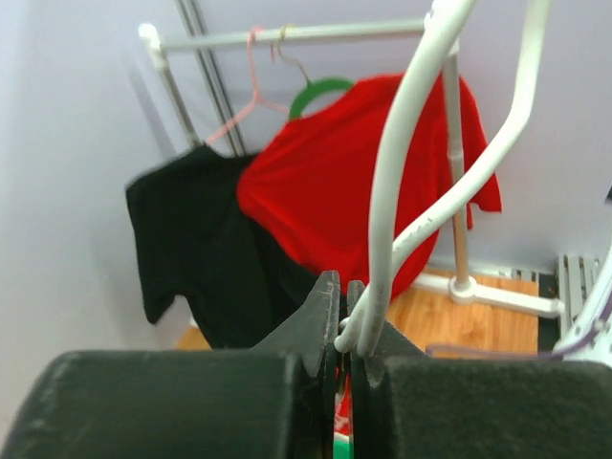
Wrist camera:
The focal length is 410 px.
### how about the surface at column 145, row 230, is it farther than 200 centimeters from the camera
No.

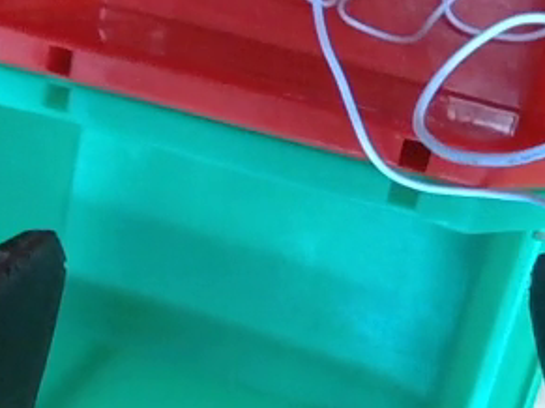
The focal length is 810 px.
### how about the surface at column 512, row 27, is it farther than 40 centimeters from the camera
No.

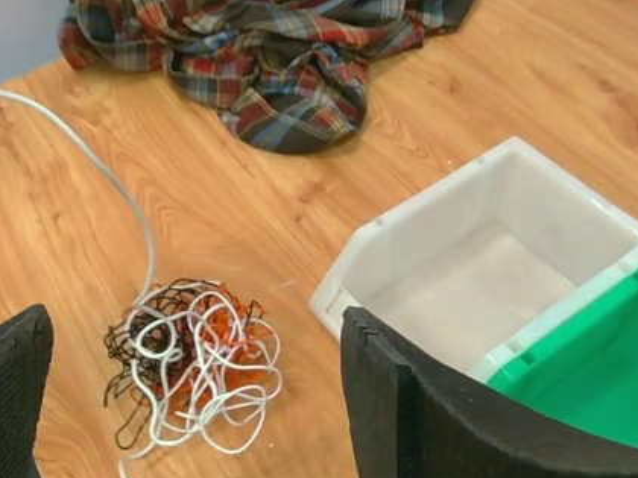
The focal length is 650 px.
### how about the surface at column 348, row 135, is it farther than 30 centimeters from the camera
Yes.

